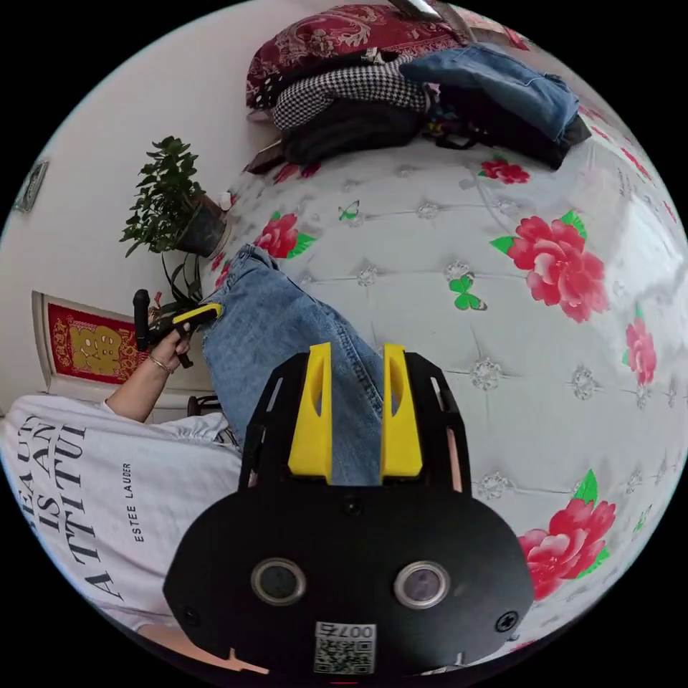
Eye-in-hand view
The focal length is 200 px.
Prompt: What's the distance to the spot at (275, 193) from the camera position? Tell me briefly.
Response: Around 670 mm.

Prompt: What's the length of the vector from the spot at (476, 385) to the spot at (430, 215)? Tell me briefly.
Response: Around 319 mm, point to point.

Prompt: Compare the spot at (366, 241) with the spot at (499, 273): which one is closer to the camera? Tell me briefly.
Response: It's the spot at (499, 273).

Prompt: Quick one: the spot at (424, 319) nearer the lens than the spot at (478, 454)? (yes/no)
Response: no

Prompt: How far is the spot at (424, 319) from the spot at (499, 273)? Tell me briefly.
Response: About 144 mm.

